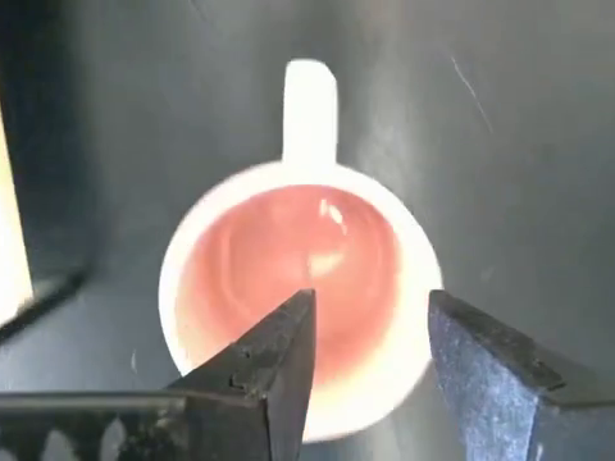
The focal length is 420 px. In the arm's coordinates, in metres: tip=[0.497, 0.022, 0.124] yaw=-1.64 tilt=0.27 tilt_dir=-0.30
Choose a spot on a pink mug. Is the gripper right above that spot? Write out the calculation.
Pink mug: at (294, 243)
Spot straight below the gripper: (341, 252)
Offset right in the image ≈ -0.025 m
Offset up in the image ≈ 0.005 m
Image right, in the arm's axes = (cos(yaw), sin(yaw)) = (cos(-1.64), sin(-1.64)) = (-0.069, -0.998)
Image up, in the arm's axes = (-sin(yaw), cos(yaw)) = (0.998, -0.069)
Move = offset right * image right + offset up * image up = -0.025 * (-0.069, -0.998) + 0.005 * (0.998, -0.069) = (0.007, 0.025) m
Target = tip + move = (0.497, 0.022) + (0.007, 0.025) = (0.504, 0.047) m
Distance to move = sqrt(0.007^2 + 0.025^2) = 0.026 m
Lined up (within 0.02 m)? 0.026 >= 0.02, so no
